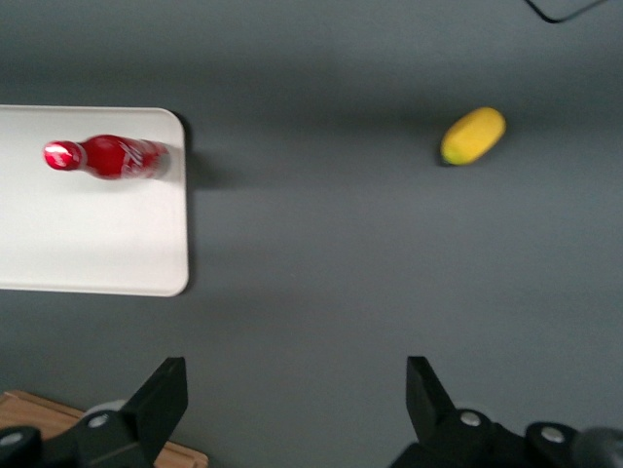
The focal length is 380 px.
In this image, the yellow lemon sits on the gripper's right.
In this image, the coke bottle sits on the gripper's left.
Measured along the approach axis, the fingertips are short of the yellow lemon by 32.5 cm.
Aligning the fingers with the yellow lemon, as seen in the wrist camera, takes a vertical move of 14.0 cm up.
